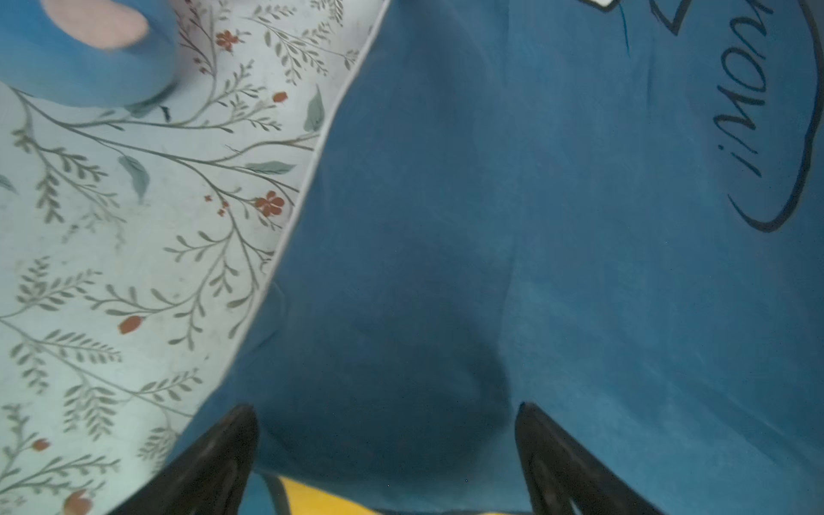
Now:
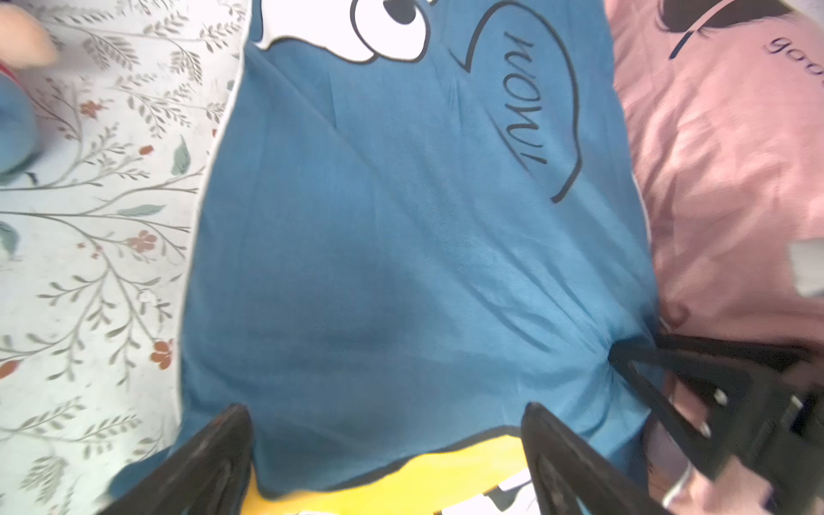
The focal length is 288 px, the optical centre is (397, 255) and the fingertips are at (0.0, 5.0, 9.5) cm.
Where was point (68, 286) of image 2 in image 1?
[194, 242]
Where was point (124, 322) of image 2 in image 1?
[246, 293]
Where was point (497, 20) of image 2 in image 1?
out of view
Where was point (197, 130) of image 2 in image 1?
[333, 80]
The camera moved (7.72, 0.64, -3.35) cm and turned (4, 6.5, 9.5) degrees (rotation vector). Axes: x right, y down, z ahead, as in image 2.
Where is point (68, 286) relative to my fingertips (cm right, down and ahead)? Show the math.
Match in image 1: (194, 242)
Lens distortion: small
With the camera's turn undone = (194, 242) rotated by (-4, -6.5, -9.5) degrees = (142, 302)
Parallax in x = 142 - 68 = 74 px
Pixels from centre = 142 - 397 = -255 px
Depth = (focal length × move right - pixels from centre × move ahead) / parallax = (288 × 7.72 - (-255) × (-3.35)) / 74 = (2223.36 - 854.25) / 74 = 1369.11 / 74 = 18.5 cm
Right of the camera = (x - centre x) × depth / focal length = (68 - 397) × 18.5 / 288 = -21.1 cm
Down from the camera = (y - centre y) × depth / focal length = (286 - 255) × 18.5 / 288 = 2.0 cm
Offset = (right, down, depth) - fingertips = (-21.1, 2.0, 18.5) - (0.0, 5.0, 9.5) = (-21.1, -3.0, 9.0) cm
Would the fingertips close on that exact spot? no
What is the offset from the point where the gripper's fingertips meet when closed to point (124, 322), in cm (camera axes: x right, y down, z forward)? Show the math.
Match in image 1: (246, 293)
Lens distortion: small
With the camera's turn undone = (246, 293) rotated by (-4, -6.5, -9.5) degrees = (210, 347)
Parallax in x = 210 - 124 = 86 px
Pixels from centre = 210 - 397 = -187 px
Depth = (focal length × move right - pixels from centre × move ahead) / parallax = (288 × 7.72 - (-187) × (-3.35)) / 86 = (2223.36 - 626.45) / 86 = 1596.91 / 86 = 18.6 cm
Right of the camera ≈ -17.6 cm
Down from the camera ≈ 4.1 cm
Offset = (right, down, depth) - fingertips = (-17.6, 4.1, 18.6) - (0.0, 5.0, 9.5) = (-17.6, -0.9, 9.1) cm
Would the fingertips close on that exact spot? no
